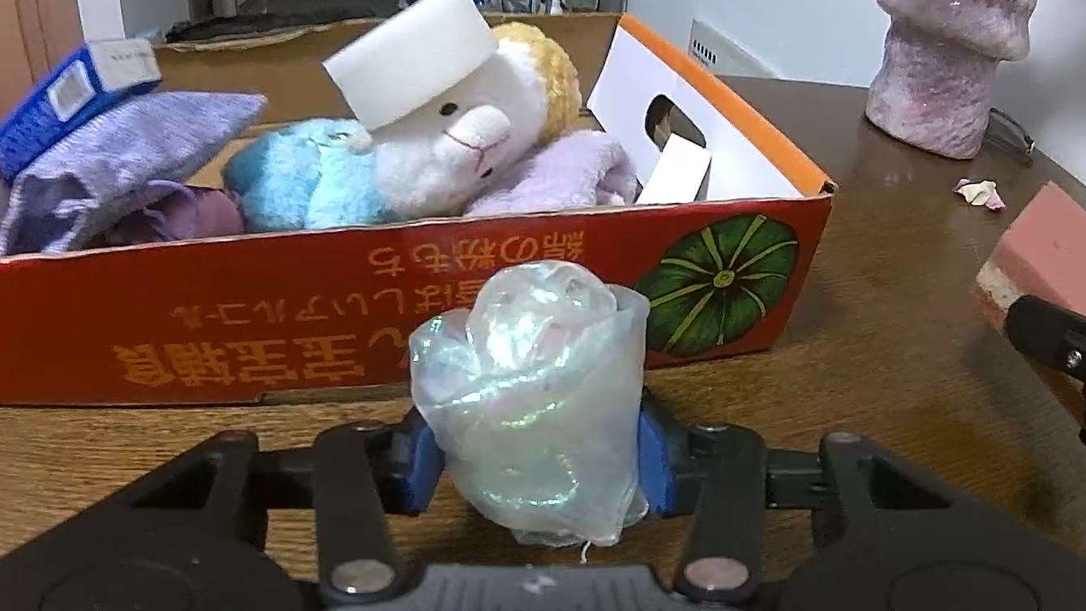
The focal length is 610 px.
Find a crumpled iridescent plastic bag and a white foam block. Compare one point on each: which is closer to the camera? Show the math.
Crumpled iridescent plastic bag: at (538, 391), depth ≈ 11.7 cm
White foam block: at (416, 62), depth ≈ 19.6 cm
Depths: 11.7 < 19.6
Closer: crumpled iridescent plastic bag
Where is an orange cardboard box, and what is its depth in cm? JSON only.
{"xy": [351, 310], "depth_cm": 16.7}
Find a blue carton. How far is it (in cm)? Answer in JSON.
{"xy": [67, 95], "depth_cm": 17.5}
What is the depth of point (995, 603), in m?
0.043
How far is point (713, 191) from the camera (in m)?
0.248
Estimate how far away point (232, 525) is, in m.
0.067
